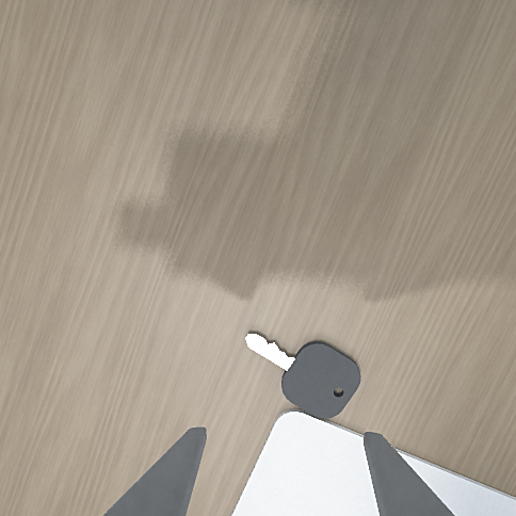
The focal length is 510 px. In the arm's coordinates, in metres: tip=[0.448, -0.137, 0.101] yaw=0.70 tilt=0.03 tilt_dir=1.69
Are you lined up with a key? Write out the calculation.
Key: pixel (312, 374)
Where the gripper would land: (284, 333)
Gap right in the image ≈ 0.012 m
Gap up in the image ≈ -0.015 m
Image right, in the arm's axes = (cos(yaw), sin(yaw)) = (cos(0.70), sin(0.70)) = (0.765, 0.644)
Image up, in the arm's axes = (-sin(yaw), cos(yaw)) = (-0.644, 0.765)
Move = gap right × image right + gap up × image up = 0.012 × (0.765, 0.644) + (-0.015) × (-0.644, 0.765) = (0.019, -0.004) m
Goal = tip + move = (0.448, -0.137) + (0.019, -0.004) = (0.467, -0.141) m
Distance to move = √(0.019² + (-0.004)²) = 0.019 m
Lined up (within 0.02 m)? 0.019 < 0.02, so yes
